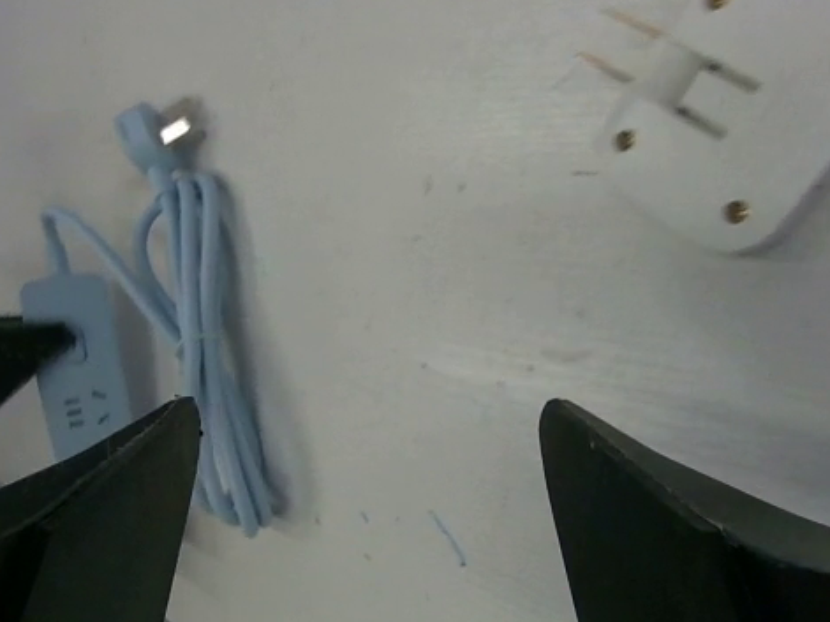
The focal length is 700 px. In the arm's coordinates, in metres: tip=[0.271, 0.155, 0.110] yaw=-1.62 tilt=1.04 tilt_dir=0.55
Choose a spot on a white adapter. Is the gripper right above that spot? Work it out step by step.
White adapter: pixel (751, 94)
Where the gripper would land: (585, 367)
Gap right in the picture ≈ 0.049 m
Gap up in the picture ≈ 0.074 m
Picture right, in the arm's axes = (cos(yaw), sin(yaw)) = (cos(-1.62), sin(-1.62)) = (-0.049, -0.999)
Picture up, in the arm's axes = (-sin(yaw), cos(yaw)) = (0.999, -0.049)
Move = gap right × picture right + gap up × picture up = 0.049 × (-0.049, -0.999) + 0.074 × (0.999, -0.049) = (0.072, -0.053) m
Target = tip + move = (0.271, 0.155) + (0.072, -0.053) = (0.343, 0.102) m
Distance to move = √(0.072² + (-0.053)²) = 0.089 m
Lined up (within 0.02 m)? 0.089 ≥ 0.02, so no
